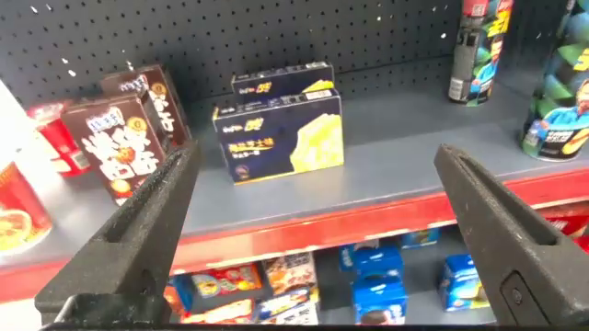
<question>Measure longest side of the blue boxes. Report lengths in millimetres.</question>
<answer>153 mm</answer>
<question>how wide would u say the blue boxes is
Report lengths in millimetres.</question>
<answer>101 mm</answer>
